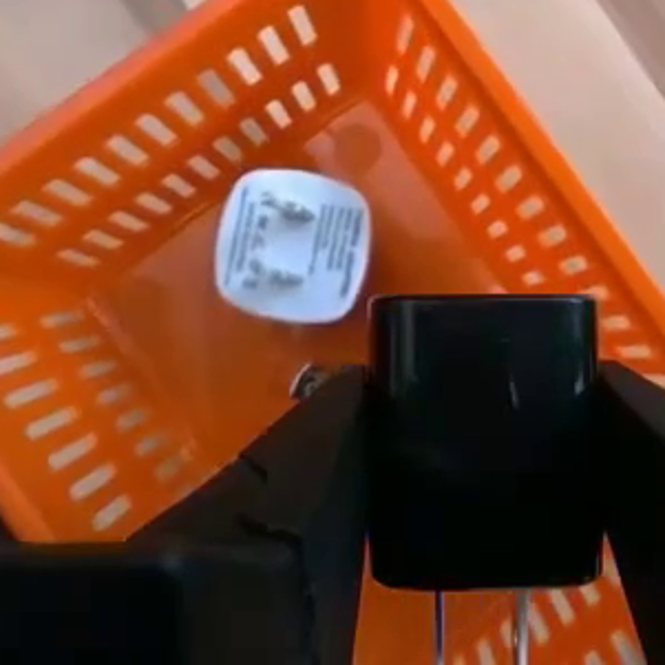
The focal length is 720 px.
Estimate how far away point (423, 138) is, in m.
0.17
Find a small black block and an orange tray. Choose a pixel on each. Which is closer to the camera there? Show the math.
Small black block: pixel (480, 400), depth ≈ 9.5 cm
Orange tray: pixel (36, 246), depth ≈ 15.0 cm
Depths: 9.5 < 15.0
Answer: small black block
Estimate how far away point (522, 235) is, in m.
0.15
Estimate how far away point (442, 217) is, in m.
0.18
